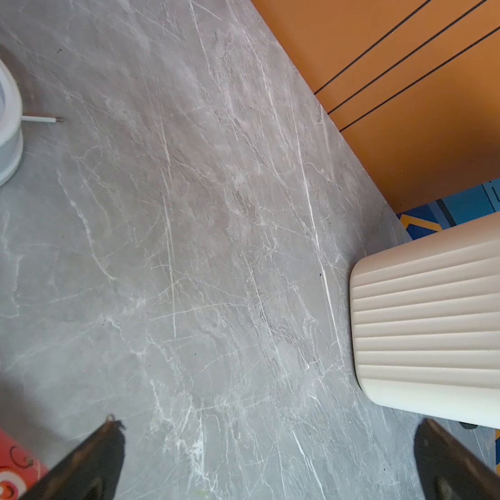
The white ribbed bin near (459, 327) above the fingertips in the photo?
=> Yes.
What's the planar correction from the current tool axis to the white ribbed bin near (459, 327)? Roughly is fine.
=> Move the gripper 20 centimeters right and 11 centimeters down.
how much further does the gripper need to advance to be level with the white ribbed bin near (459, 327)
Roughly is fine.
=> 19 centimeters ahead.
